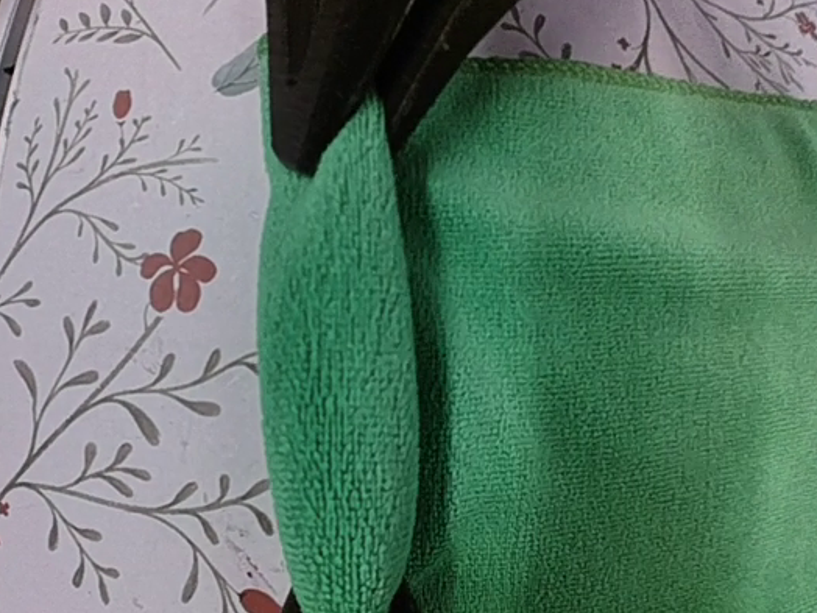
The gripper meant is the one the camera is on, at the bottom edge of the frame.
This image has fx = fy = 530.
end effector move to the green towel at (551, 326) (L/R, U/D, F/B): 4.1 centimetres to the right, 4.1 centimetres up, 3.0 centimetres forward.
